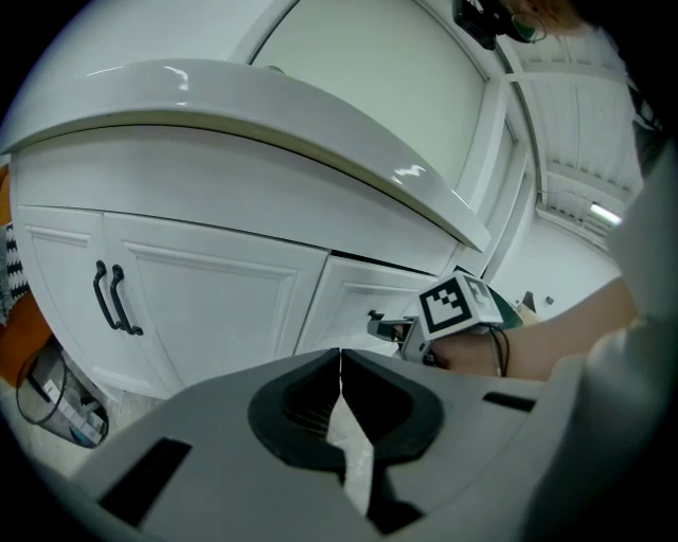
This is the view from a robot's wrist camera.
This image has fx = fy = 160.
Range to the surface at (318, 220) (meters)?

0.180 meters

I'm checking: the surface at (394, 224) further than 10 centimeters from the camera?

Yep

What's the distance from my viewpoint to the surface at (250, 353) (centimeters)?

24.4 centimeters

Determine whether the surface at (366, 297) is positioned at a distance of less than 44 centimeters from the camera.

Yep

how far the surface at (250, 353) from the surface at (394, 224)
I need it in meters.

0.321 meters

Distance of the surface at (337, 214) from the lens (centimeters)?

18.4 centimeters

